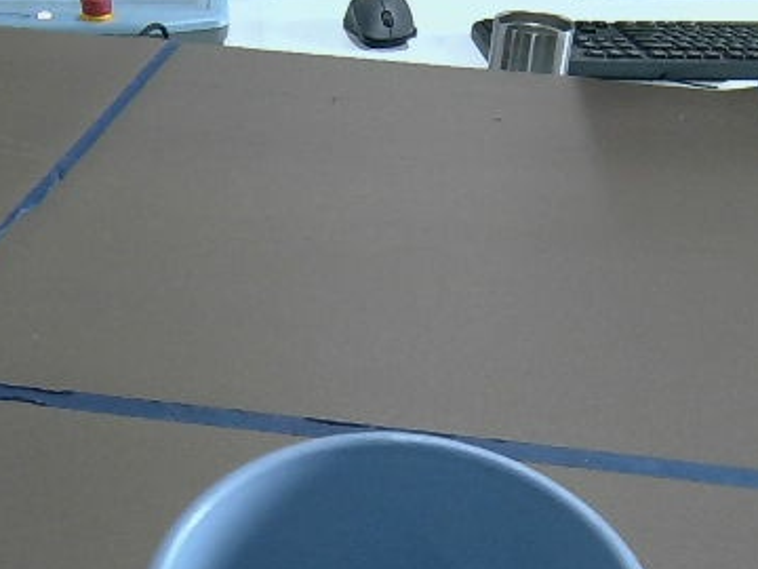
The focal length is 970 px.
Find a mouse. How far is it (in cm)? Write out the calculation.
Pixel: (380, 20)
Opposite edges: (344, 18), (411, 18)
Apparent size = 411 - 344 = 67 px
Real size: about 7.3 cm
Distance = focal length * real size / apparent size = 970 * 7.3 / 67 = 105.7 cm
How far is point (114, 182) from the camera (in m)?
0.498
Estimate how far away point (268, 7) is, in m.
1.084
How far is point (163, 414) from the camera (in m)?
0.348
